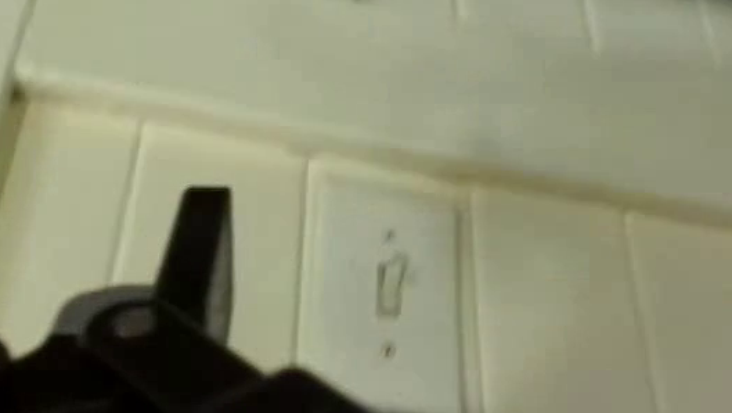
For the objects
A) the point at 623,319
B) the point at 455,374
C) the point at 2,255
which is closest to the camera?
the point at 2,255

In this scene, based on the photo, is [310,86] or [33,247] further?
[310,86]

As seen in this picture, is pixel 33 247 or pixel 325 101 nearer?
pixel 33 247

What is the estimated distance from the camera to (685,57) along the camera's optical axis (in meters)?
0.62

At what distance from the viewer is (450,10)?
59.0 centimetres

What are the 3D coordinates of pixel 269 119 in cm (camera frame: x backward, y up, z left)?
(-48.6, 4.2, 4.7)

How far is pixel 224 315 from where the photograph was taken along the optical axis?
148mm

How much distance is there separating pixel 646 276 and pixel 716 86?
0.14 m

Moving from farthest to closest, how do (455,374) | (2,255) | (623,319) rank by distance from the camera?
1. (623,319)
2. (455,374)
3. (2,255)

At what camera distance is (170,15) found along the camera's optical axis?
504mm

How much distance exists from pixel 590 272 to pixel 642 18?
0.20 metres

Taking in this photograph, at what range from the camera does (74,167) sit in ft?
1.50

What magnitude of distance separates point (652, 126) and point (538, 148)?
0.08m

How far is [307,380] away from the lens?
0.10 meters

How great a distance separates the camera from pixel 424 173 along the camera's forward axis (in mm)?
512

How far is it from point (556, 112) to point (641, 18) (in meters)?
0.13

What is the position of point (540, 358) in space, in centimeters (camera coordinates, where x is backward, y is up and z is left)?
(-47.4, -6.8, -7.8)

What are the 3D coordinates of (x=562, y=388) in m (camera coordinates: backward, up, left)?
(-0.468, -0.080, -0.087)

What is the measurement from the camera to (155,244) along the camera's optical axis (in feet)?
1.47

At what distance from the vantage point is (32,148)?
0.46 meters

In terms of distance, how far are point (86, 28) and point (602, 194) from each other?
10.80 inches

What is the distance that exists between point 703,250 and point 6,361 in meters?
0.48

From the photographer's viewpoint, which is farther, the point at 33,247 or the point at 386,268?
the point at 386,268
